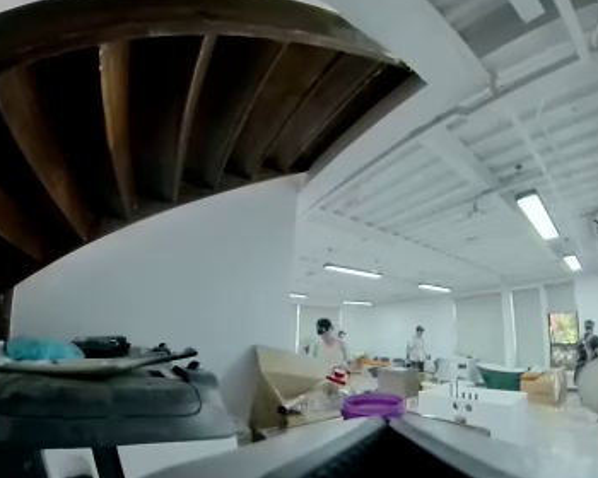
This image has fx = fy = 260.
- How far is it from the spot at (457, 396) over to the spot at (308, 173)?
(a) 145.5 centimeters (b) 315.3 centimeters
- b
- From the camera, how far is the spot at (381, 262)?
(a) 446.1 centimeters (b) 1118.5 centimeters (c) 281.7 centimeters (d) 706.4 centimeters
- a
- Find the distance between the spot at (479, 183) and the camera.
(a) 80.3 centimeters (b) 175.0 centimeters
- b
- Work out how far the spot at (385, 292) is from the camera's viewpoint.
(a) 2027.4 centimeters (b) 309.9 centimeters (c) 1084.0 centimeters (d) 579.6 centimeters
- d
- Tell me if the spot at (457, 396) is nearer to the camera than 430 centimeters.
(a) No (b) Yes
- b
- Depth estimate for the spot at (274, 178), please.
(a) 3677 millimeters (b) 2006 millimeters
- b
